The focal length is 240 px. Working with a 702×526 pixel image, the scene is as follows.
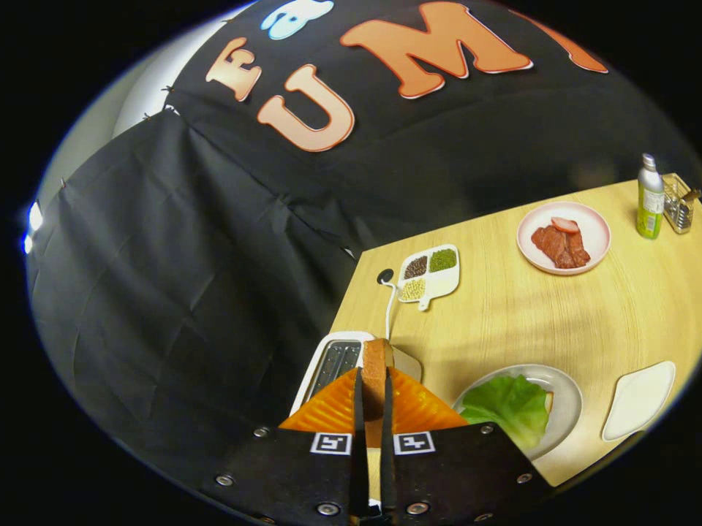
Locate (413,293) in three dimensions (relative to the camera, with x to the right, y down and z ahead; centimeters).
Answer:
(14.1, 7.8, 52.5)

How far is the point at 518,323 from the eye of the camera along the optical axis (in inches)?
12.49

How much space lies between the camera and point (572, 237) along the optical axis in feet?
1.000

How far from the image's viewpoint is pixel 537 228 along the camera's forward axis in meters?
0.399

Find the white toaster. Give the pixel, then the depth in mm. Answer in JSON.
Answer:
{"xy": [330, 365], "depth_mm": 311}

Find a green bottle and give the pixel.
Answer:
(649,197)

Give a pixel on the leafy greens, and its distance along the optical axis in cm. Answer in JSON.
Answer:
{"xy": [510, 405], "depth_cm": 20.6}

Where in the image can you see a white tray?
(638, 400)

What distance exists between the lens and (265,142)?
30.30 inches

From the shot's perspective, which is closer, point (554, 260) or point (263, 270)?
point (554, 260)

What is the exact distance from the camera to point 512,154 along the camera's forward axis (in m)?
0.446

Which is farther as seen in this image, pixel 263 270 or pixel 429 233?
pixel 263 270

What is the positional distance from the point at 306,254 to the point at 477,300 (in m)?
0.792

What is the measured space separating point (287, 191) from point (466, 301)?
0.889 meters

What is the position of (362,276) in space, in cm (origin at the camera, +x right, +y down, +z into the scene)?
(3.5, 4.8, 73.9)

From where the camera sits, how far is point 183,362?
0.595 m

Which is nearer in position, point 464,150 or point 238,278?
point 464,150

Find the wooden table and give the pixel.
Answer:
(594, 314)

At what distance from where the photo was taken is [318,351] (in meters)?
0.342

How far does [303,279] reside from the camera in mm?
1012

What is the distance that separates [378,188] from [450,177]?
25.6 centimetres

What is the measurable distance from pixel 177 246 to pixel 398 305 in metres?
0.812

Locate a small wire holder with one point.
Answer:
(678, 204)
